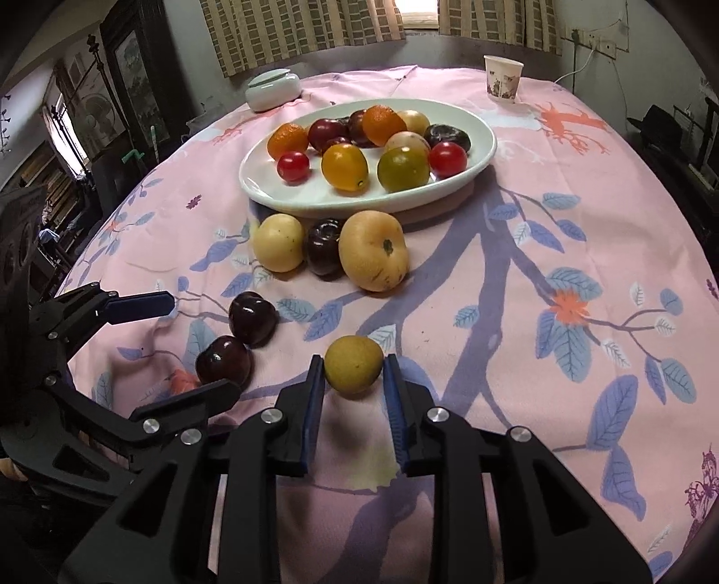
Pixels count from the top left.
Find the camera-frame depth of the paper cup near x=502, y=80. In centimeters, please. 31.1 cm
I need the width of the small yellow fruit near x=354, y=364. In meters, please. 0.025 m
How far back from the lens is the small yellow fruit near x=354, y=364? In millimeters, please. 110 mm
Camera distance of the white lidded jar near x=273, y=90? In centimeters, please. 48.2 cm
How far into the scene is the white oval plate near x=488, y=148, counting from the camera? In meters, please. 0.194 m
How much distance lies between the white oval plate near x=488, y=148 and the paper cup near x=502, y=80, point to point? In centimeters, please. 29.6 cm
